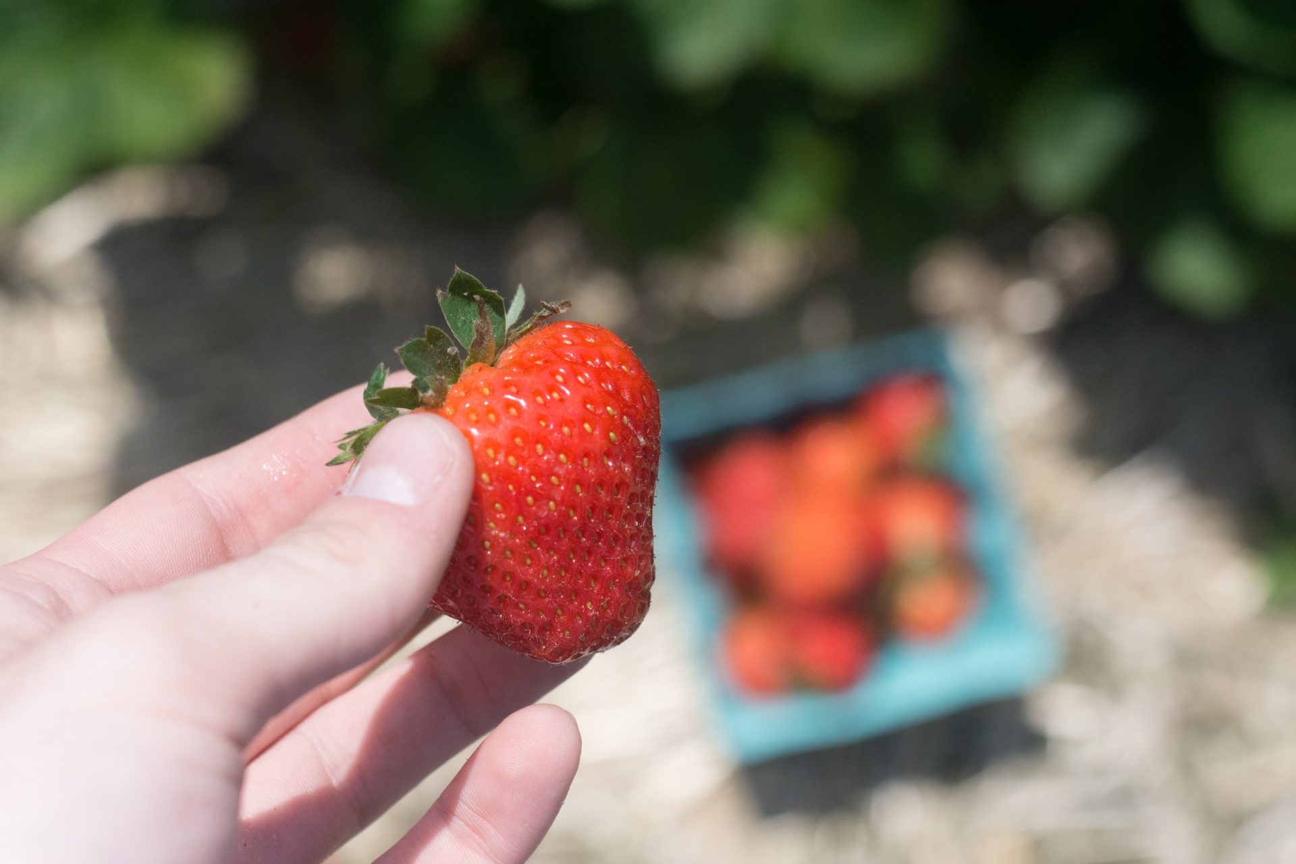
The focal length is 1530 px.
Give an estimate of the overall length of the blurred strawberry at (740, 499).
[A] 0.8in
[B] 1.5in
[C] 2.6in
B
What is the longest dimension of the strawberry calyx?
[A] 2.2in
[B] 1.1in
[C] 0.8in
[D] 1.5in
D
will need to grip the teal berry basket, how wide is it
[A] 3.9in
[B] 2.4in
A
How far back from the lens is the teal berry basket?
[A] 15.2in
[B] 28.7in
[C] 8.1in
A
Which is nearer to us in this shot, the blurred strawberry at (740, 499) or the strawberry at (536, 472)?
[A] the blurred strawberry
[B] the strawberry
B
